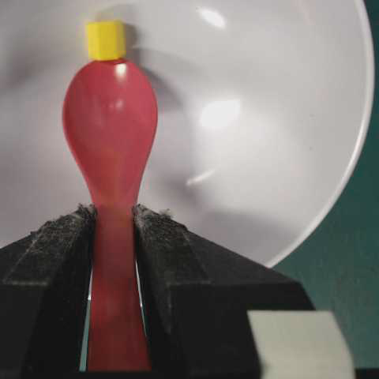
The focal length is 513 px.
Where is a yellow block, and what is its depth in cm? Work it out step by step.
Location: (106, 40)
Edges: (87, 42), (124, 39)
Span in the image = sqrt((124 - 87)**2 + (42 - 39)**2) = 37 px
Real span ~ 1.5 cm
Depth = focal length * real span / span in the image = 513 * 1.5 / 37 = 20.8 cm
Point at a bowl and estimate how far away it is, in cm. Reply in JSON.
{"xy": [284, 158], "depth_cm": 20.6}
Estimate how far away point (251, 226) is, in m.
0.202
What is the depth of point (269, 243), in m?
0.191
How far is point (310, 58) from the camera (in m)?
0.200
